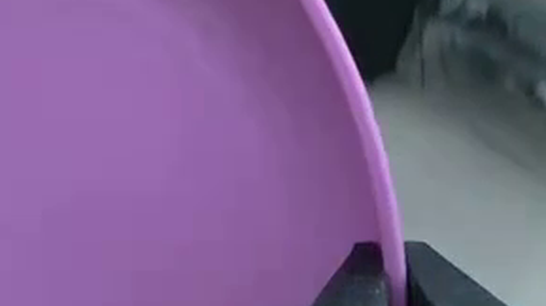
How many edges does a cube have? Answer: A cube has twelve edges.
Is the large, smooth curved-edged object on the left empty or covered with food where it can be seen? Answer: Empty
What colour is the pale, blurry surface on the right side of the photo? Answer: It is a pale grey.
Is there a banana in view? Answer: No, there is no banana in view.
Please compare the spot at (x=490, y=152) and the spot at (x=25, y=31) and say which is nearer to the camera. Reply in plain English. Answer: The spot at (x=25, y=31), I think.
